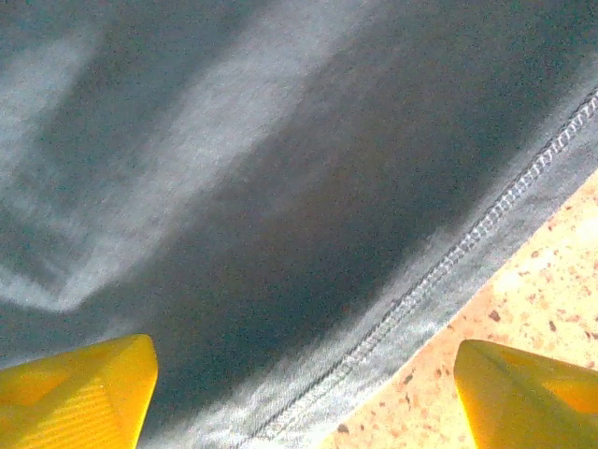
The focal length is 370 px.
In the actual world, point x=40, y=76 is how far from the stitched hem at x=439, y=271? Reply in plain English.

Looks like 14.3 cm.

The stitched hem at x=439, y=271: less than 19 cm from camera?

yes

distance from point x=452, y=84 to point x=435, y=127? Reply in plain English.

1.2 cm

